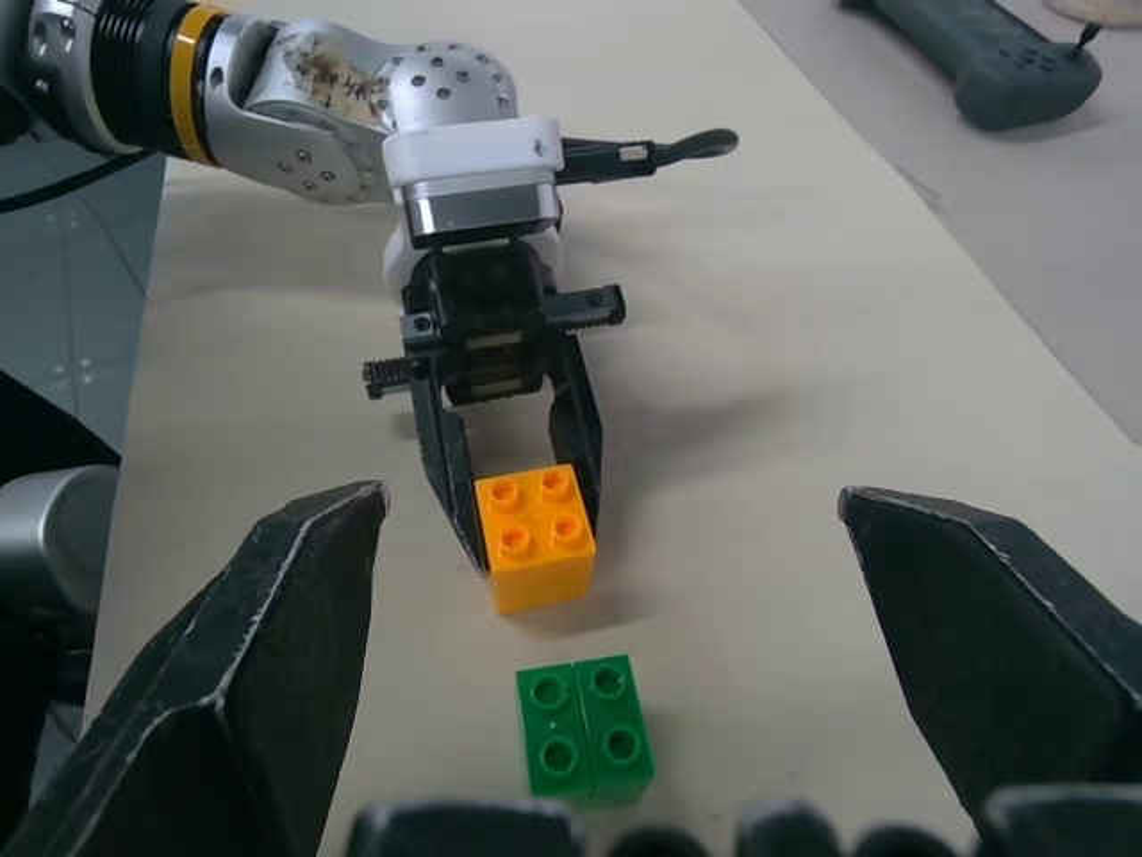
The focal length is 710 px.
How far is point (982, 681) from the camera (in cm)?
7.3
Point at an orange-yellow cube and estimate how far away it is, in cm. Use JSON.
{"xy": [532, 513], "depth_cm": 20.2}
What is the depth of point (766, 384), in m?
0.28
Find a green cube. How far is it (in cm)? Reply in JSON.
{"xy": [612, 713], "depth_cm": 17.6}
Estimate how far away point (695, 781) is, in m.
0.19
